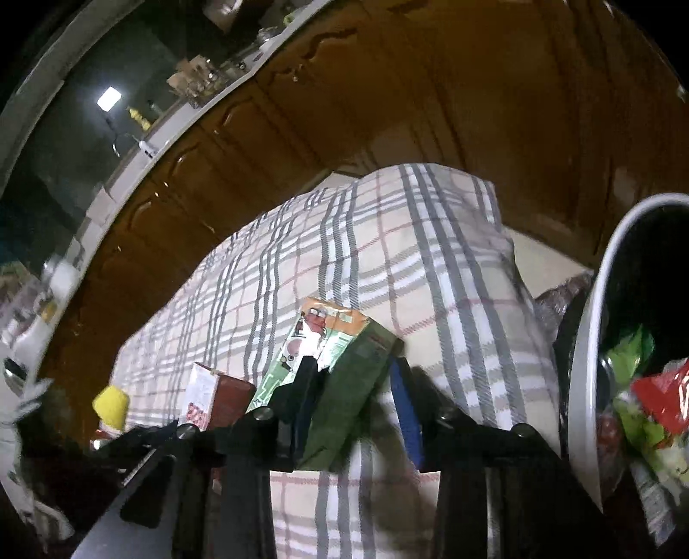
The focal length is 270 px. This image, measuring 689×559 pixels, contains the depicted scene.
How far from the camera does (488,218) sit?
20.6 centimetres

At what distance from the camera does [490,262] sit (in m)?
0.138

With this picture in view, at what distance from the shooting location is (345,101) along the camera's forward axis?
71.4 cm

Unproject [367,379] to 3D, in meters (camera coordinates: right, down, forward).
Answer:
(0.009, 0.041, 0.126)

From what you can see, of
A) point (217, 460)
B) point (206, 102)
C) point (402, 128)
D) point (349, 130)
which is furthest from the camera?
point (206, 102)

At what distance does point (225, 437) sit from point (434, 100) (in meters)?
0.684

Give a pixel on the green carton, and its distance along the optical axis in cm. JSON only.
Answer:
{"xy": [340, 379], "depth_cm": 11.8}

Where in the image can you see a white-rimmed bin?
[590,344]

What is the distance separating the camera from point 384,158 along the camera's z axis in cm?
88.4

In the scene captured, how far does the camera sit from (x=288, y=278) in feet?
0.726

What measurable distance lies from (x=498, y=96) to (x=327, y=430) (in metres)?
0.575

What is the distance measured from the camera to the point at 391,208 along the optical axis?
0.651ft

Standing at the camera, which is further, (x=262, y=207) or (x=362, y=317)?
(x=262, y=207)

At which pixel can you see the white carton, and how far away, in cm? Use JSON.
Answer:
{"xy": [203, 396], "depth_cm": 16.4}

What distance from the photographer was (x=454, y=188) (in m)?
0.216

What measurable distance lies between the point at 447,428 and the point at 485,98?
0.575m

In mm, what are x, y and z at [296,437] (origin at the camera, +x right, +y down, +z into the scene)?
(-16, 44, 72)

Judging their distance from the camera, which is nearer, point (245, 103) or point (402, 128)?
point (402, 128)

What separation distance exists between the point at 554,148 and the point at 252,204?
4.362ft

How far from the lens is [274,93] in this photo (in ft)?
3.134
